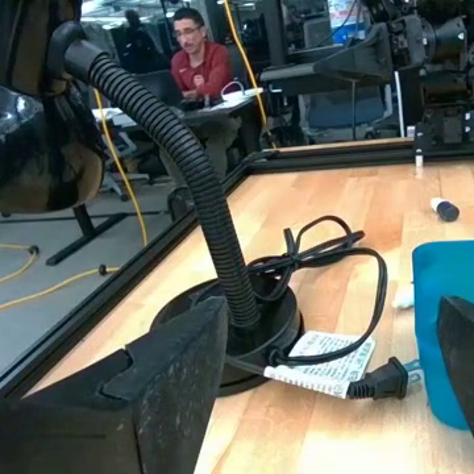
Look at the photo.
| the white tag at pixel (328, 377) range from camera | 28.2 centimetres |
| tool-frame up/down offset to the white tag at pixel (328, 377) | 12.5 centimetres down |
